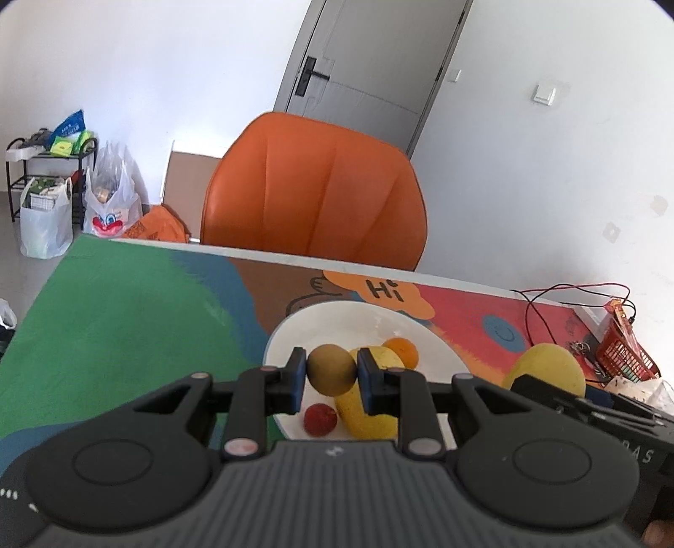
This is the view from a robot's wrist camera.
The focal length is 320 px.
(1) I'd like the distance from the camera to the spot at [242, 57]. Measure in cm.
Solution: Looks like 125.4 cm.
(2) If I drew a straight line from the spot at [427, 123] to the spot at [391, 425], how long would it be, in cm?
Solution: Somewhere around 186.5 cm.
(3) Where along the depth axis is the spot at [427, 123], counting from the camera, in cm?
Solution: I'd estimate 165.4 cm.
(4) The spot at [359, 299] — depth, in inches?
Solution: Maybe 15.8 in.
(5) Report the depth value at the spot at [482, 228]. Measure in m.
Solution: Roughly 1.222 m.
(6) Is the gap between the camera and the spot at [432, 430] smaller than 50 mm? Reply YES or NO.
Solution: NO
